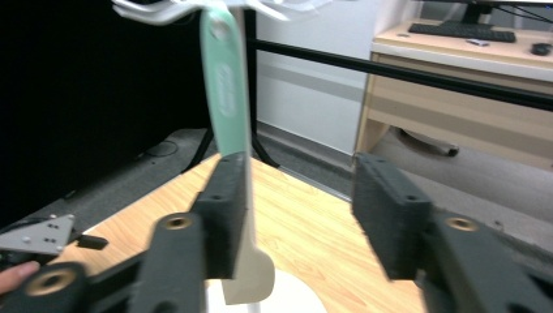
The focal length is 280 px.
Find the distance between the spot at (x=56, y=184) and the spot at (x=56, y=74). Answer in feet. Roughly 1.7 ft
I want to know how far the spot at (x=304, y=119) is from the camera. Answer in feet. Roughly 5.8 ft
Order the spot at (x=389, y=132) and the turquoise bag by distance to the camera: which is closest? I can't spot any turquoise bag.
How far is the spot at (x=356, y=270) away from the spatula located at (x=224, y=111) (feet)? Roughly 1.4 ft
